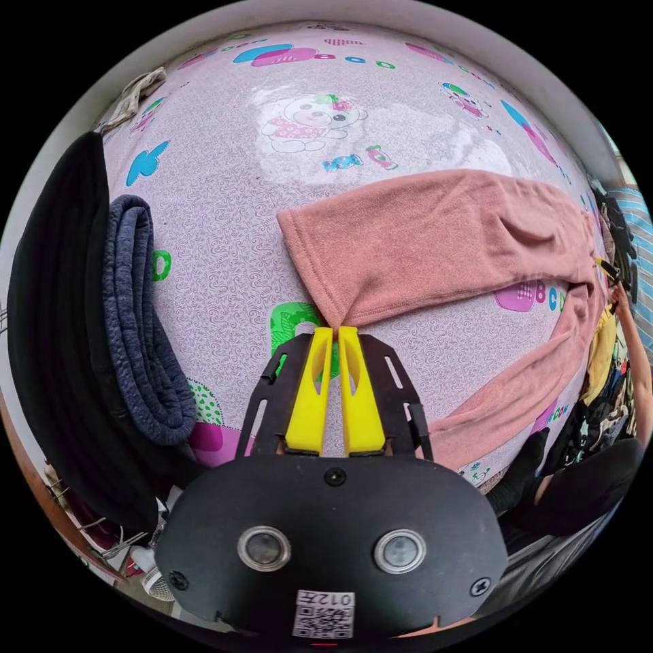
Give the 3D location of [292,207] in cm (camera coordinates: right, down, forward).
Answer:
(-4.0, -14.0, 18.6)

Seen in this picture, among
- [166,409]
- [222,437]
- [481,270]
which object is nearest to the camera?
[166,409]

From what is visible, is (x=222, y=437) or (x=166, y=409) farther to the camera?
(x=222, y=437)

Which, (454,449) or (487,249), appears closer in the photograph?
(487,249)

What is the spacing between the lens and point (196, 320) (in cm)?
20.4

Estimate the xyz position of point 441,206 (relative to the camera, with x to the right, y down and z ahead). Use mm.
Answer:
(146, -160, 187)

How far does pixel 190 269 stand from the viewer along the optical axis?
192 mm

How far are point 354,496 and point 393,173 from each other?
0.951 ft

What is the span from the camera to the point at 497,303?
0.696ft

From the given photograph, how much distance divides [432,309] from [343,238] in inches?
5.23

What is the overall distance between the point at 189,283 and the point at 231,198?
0.381 ft

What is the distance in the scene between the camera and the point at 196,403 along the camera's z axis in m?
0.223

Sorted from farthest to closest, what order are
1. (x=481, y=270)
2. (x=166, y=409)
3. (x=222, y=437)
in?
(x=222, y=437), (x=481, y=270), (x=166, y=409)

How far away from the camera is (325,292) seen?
18.8 cm

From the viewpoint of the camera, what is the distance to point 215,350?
0.693 ft

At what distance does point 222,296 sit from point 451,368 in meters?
0.305

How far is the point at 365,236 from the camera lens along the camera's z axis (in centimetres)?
19.2

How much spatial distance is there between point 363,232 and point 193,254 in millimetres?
205

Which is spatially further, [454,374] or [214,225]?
[454,374]

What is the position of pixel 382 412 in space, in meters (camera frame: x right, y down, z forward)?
(0.023, 0.033, 0.073)

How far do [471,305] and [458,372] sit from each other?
0.094 m

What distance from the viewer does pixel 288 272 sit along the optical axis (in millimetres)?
199

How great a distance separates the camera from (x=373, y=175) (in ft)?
0.595
